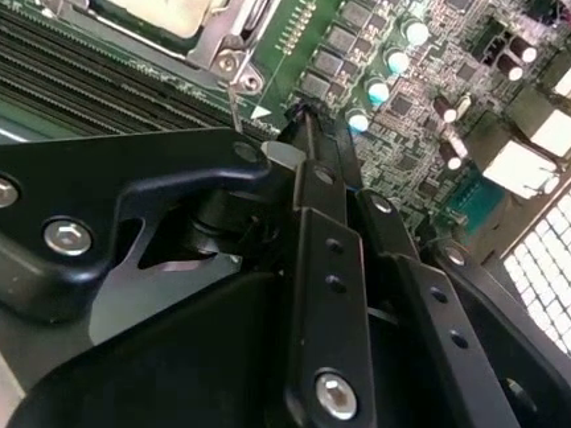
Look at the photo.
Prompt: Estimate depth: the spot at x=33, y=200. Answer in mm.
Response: 76 mm

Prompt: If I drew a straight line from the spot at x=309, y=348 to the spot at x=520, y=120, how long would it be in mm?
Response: 167 mm

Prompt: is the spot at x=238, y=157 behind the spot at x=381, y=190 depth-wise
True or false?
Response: false

